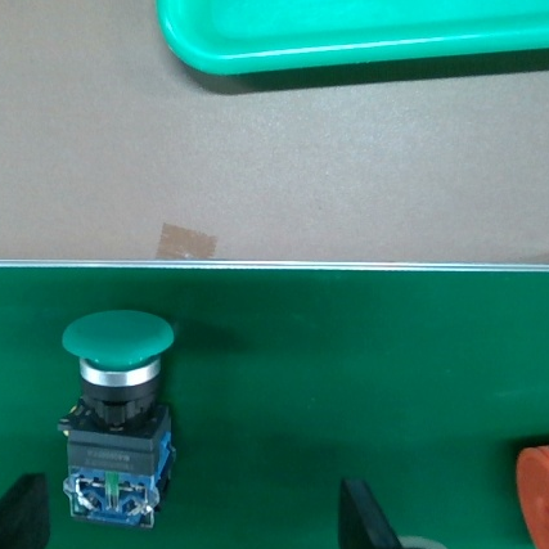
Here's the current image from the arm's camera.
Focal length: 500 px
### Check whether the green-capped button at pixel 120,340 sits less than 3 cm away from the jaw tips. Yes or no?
no

